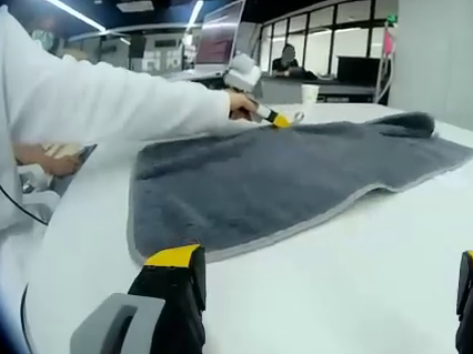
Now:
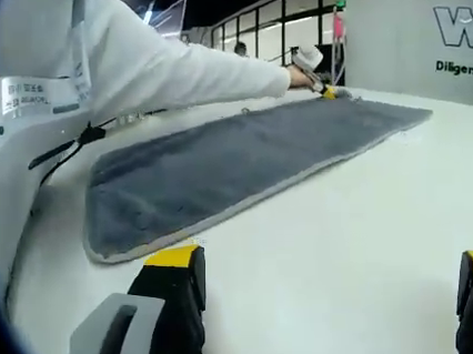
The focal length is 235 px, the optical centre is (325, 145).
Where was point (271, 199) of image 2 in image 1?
[320, 226]
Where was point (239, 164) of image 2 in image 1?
[290, 185]
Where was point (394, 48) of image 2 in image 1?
[441, 71]
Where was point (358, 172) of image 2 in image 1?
[400, 209]
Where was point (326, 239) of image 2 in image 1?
[369, 273]
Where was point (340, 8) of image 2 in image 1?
[391, 23]
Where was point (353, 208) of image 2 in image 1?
[394, 246]
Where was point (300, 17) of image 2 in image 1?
[350, 26]
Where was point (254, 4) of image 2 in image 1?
[306, 8]
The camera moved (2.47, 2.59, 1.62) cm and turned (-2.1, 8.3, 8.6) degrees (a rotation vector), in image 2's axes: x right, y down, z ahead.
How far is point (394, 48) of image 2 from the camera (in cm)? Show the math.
Match in image 1: (441, 71)
Lens distortion: too large to triangulate
Depth by eye ≈ 245.8 cm
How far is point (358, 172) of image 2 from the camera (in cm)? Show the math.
Match in image 1: (400, 209)
Lens distortion: too large to triangulate
Depth by eye ≈ 26.8 cm
